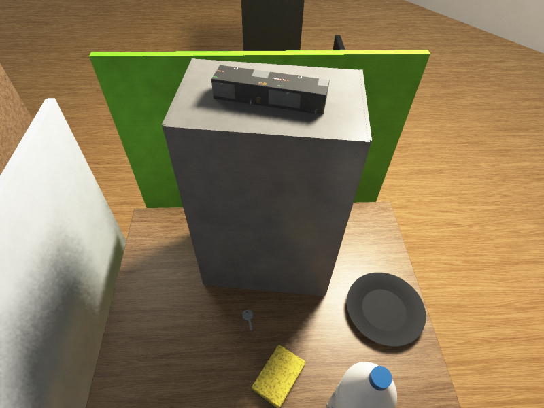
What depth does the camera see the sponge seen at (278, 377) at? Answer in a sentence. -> The sponge seen at (278, 377) has a depth from the camera of 31.2 inches.
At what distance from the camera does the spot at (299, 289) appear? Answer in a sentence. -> In camera coordinates, the spot at (299, 289) has a depth of 36.5 inches.
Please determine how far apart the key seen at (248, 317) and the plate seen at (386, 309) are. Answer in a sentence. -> The actual distance between the key seen at (248, 317) and the plate seen at (386, 309) is close to 13.6 inches.
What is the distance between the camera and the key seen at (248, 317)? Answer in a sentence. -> Measured from the camera, the key seen at (248, 317) is 35.5 inches away.
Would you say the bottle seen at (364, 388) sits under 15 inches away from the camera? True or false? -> False.
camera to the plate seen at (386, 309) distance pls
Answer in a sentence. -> The range from the camera to the plate seen at (386, 309) is 36.3 inches.
